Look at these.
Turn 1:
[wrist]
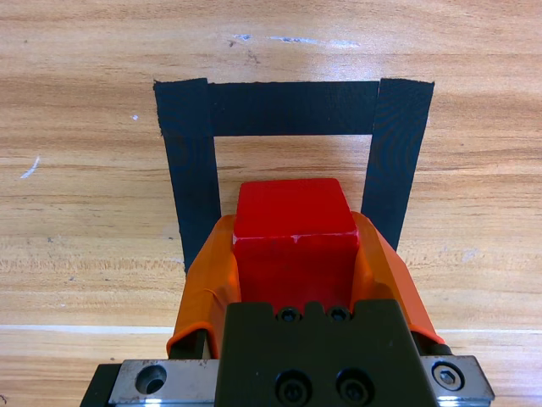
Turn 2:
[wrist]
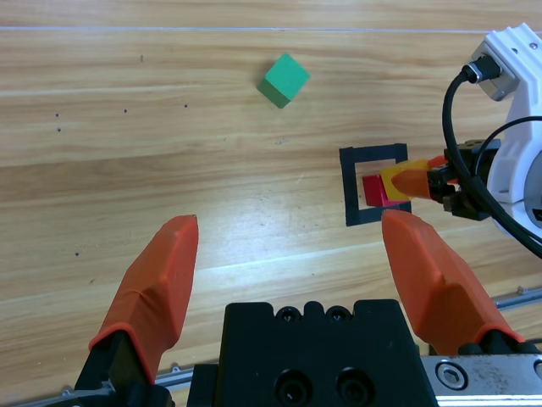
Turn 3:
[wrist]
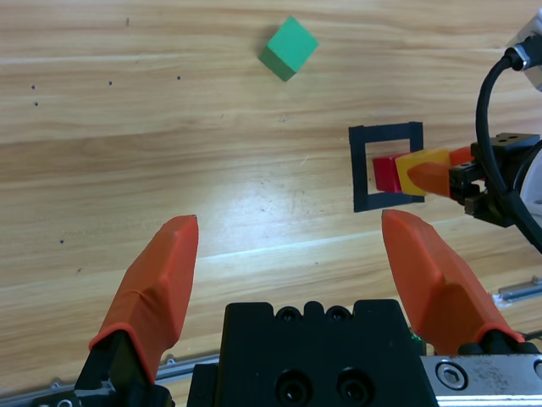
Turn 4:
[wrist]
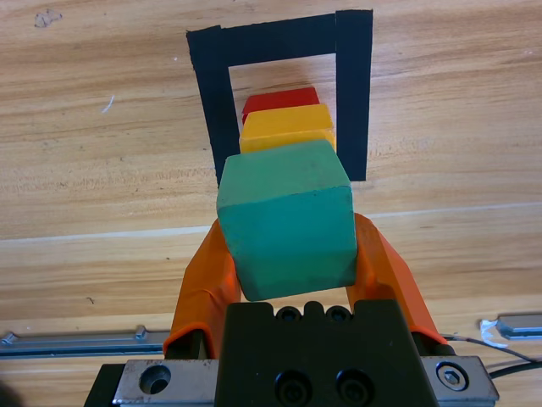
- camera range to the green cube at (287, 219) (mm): 106
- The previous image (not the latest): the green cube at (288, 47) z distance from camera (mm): 328
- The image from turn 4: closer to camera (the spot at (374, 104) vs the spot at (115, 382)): spot at (115, 382)
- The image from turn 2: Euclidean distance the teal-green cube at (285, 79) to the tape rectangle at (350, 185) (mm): 161
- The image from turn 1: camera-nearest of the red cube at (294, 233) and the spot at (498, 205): red cube at (294, 233)
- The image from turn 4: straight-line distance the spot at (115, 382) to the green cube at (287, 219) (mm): 63
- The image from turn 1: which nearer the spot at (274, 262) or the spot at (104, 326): spot at (274, 262)
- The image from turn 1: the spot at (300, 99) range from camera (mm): 124
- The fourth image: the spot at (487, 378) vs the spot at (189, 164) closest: spot at (487, 378)
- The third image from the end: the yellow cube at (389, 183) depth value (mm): 396
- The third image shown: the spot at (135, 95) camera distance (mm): 338
